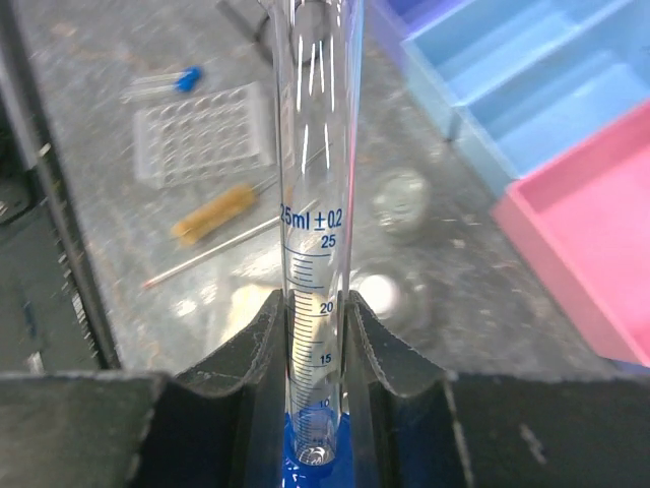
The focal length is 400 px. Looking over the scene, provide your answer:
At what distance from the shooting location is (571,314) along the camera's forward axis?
1.044ft

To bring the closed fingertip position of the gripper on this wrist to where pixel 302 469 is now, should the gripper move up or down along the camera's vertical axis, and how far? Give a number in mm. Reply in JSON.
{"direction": "down", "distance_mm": 64}

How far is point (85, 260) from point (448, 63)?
435 mm

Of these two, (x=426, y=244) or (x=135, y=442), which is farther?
(x=426, y=244)

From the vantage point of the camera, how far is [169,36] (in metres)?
0.47

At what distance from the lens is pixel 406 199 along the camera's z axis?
0.29 metres

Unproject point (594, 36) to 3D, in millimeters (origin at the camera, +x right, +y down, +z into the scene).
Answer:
(221, -170, 321)

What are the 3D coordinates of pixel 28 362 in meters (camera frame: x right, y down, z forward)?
(-0.313, 0.125, 0.417)

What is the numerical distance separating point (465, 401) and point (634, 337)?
0.38m

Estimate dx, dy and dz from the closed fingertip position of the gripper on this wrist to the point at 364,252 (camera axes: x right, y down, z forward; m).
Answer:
(0.040, -0.013, 0.227)

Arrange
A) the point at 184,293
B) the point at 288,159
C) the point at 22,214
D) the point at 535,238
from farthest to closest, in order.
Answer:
1. the point at 22,214
2. the point at 184,293
3. the point at 535,238
4. the point at 288,159

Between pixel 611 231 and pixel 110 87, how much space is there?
54.6 cm

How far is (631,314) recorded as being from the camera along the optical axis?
0.32 metres

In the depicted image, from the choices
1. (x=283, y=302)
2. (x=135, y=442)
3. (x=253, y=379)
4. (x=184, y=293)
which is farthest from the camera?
(x=184, y=293)

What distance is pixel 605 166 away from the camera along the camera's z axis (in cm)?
34.5

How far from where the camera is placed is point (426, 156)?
0.38 m

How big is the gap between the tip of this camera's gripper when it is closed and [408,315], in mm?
228

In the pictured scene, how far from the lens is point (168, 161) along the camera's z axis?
42.5 cm

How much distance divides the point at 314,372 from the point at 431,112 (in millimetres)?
314

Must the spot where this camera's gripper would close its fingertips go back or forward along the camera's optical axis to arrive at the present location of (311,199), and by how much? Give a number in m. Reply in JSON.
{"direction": "back", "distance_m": 0.046}

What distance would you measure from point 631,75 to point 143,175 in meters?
0.47

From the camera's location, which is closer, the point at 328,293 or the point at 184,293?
the point at 328,293

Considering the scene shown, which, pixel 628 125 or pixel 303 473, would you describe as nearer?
pixel 303 473

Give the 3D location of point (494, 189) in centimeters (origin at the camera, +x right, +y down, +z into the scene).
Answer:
(15.1, -4.9, 34.9)

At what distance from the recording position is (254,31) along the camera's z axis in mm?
444

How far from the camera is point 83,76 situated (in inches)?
18.87

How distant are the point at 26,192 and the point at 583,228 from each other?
581 mm
